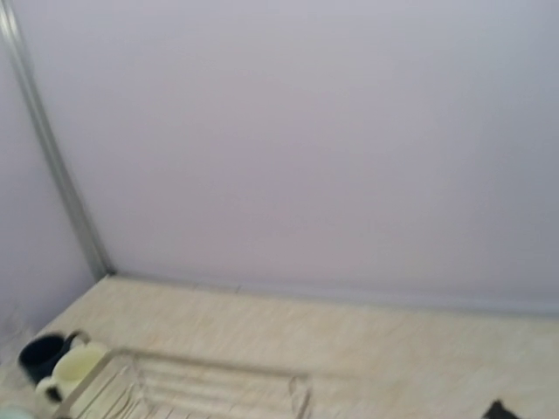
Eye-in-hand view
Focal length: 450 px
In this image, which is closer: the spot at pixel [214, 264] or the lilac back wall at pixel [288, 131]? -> The lilac back wall at pixel [288, 131]
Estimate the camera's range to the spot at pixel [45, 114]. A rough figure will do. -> About 94 cm
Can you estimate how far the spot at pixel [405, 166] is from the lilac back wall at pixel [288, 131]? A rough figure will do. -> About 19 cm
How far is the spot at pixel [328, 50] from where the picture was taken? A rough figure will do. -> About 61 cm
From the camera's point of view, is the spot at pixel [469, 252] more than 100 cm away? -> No
